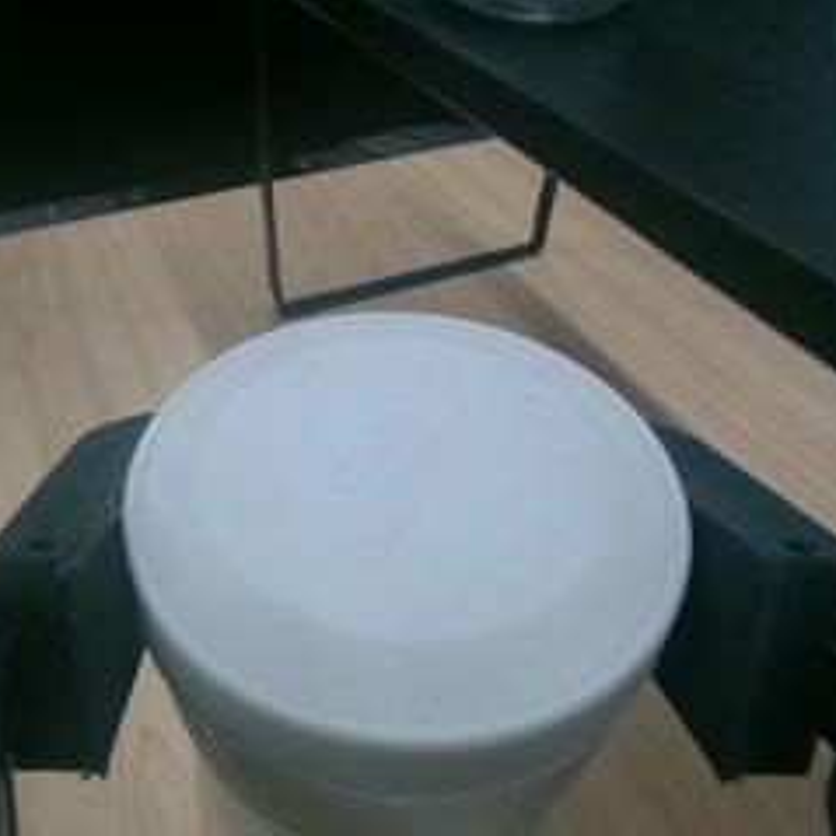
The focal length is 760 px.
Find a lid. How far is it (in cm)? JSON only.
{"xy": [411, 529], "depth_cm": 8.0}
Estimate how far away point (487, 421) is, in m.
0.09
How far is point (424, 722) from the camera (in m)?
0.07
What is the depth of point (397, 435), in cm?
8.9
